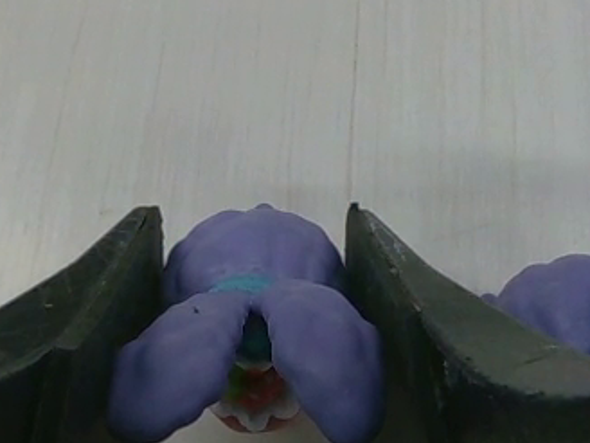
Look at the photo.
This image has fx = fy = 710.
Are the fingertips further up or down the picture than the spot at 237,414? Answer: up
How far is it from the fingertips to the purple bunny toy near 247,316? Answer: 50mm
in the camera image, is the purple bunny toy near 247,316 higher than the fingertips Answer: no
